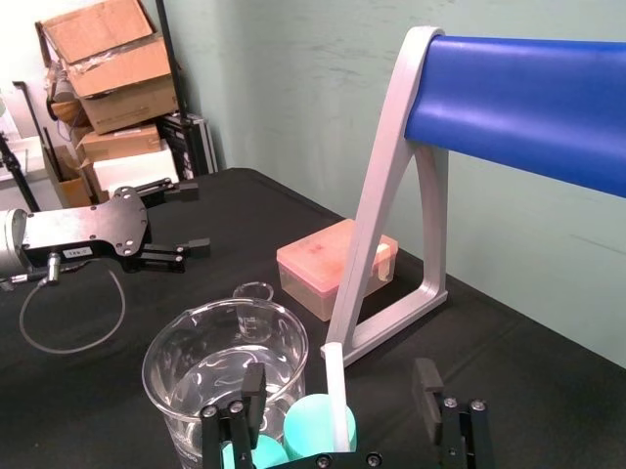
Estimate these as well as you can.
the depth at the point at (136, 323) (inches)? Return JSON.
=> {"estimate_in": 16.5}
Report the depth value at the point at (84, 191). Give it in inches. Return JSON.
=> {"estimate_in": 84.6}
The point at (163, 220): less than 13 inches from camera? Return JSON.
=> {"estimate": false}
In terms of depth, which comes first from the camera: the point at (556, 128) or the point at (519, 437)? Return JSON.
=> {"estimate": "point at (556, 128)"}
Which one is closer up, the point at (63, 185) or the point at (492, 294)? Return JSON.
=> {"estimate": "point at (492, 294)"}
